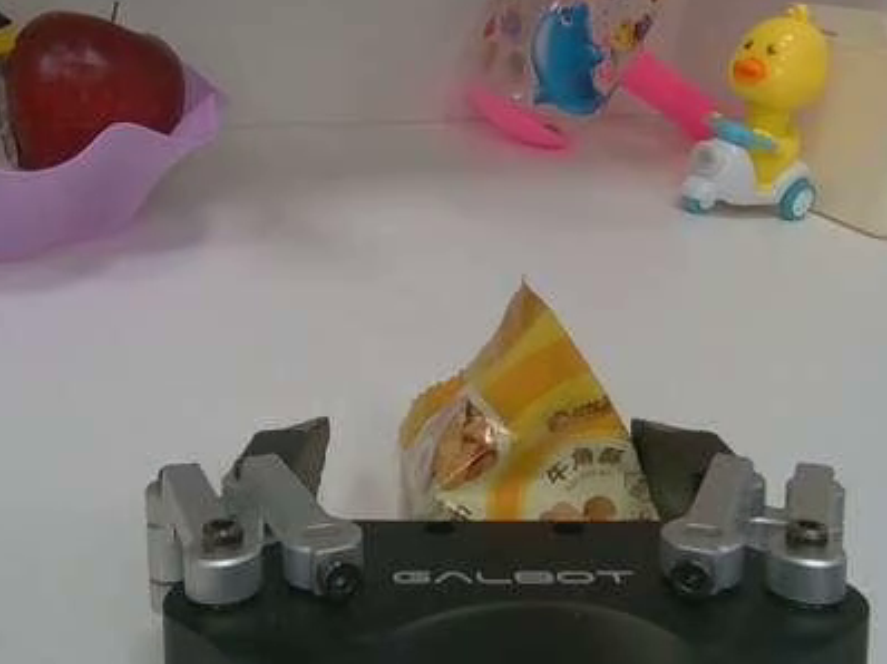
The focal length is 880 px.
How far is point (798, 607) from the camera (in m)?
0.122
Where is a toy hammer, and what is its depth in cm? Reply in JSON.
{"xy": [598, 5], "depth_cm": 54.9}
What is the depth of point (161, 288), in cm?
33.5
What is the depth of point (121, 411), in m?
0.257
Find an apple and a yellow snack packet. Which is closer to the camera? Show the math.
Apple: at (96, 81), depth ~ 36.3 cm
Yellow snack packet: at (518, 437), depth ~ 18.3 cm
Depths: 18.3 < 36.3
Closer to the camera: yellow snack packet
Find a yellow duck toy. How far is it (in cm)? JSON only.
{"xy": [767, 105], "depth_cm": 49.6}
